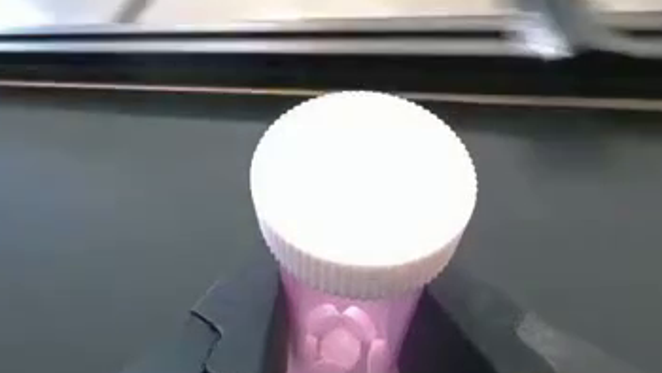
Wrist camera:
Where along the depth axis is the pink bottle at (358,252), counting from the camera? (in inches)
2.6 inches
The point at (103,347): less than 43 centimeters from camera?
yes
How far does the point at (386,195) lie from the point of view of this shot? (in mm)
71 millimeters
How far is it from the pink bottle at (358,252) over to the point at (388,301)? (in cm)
1.3 centimeters
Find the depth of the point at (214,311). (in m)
0.076 meters
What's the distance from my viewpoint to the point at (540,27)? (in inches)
7.6 inches
